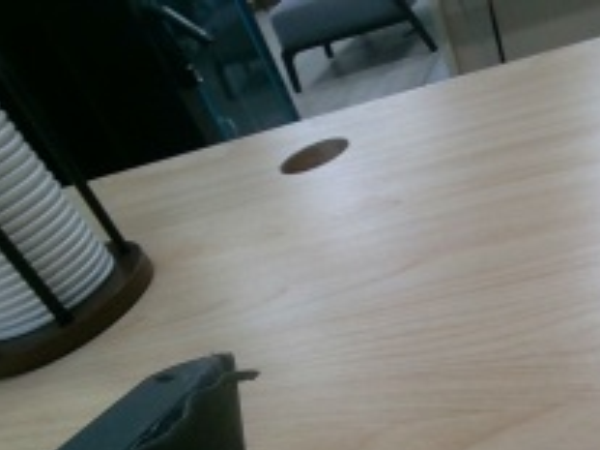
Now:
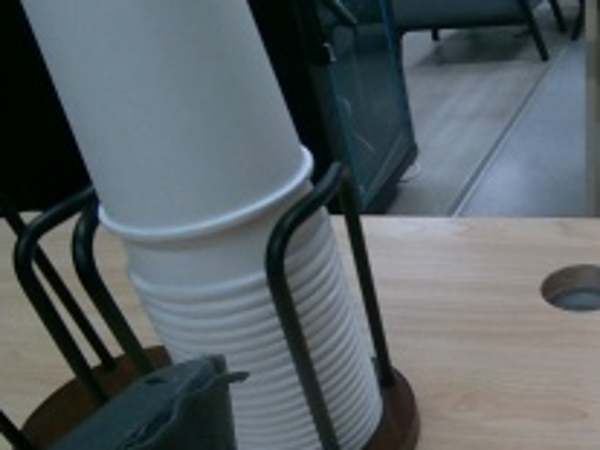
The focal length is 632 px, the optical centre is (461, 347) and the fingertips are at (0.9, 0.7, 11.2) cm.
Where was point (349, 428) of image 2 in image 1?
[64, 278]
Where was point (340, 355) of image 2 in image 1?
[25, 209]
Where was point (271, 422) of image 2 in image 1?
out of view
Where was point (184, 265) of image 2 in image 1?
out of view
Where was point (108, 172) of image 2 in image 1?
out of view
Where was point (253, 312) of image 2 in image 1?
out of view
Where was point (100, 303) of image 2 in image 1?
out of view
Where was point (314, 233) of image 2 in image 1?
out of view
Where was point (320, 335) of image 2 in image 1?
out of view
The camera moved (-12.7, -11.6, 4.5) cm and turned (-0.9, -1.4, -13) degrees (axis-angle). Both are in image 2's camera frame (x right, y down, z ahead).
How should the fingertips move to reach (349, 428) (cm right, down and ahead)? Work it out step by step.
Same point in image 1: (64, 278)
Lens distortion: small
Corrected for the turn = (64, 278) rotated by (0.9, 1.4, 13) degrees = (110, 184)
Parallax in y = 184 − 428 = -244 px
Pixels from centre = 184 − 347 = -163 px
Depth = (focal length × move down − pixels from centre × move ahead) ÷ parallax = (632 × (-11.6) − (-163) × 4.5) ÷ (-244) = (-7331.2 − (-733.5)) ÷ (-244) = -6597.7 ÷ (-244) = 27.0 cm
Right of the camera = (x − centre x) × depth ÷ focal length = (349 − 461) × 27.0 ÷ 632 = -4.8 cm
Down from the camera = (y − centre y) × depth ÷ focal length = (428 − 347) × 27.0 ÷ 632 = 3.5 cm
From the fingertips = (right, down, depth) − fingertips = (-4.8, 3.5, 27.0) − (0.9, 0.7, 11.2) = (-5.7, 2.8, 15.8) cm
Between the fingers? no
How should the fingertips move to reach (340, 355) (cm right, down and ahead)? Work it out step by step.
Same point in image 1: (25, 209)
Lens distortion: small
Corrected for the turn = (25, 209) rotated by (0.9, 1.4, 13) degrees = (88, 109)
Parallax in x = 88 − 340 = -252 px
Pixels from centre = 88 − 461 = -373 px
Depth = (focal length × move right − pixels from centre × move ahead) ÷ parallax = (632 × (-12.7) − (-373) × 4.5) ÷ (-252) = (-8026.4 − (-1678.5)) ÷ (-252) = -6347.9 ÷ (-252) = 25.2 cm
Right of the camera = (x − centre x) × depth ÷ focal length = (340 − 461) × 25.2 ÷ 632 = -4.8 cm
Down from the camera = (y − centre y) × depth ÷ focal length = (355 − 347) × 25.2 ÷ 632 = 0.3 cm
From the fingertips = (right, down, depth) − fingertips = (-4.8, 0.3, 25.2) − (0.9, 0.7, 11.2) = (-5.7, -0.4, 14.0) cm
Between the fingers? no
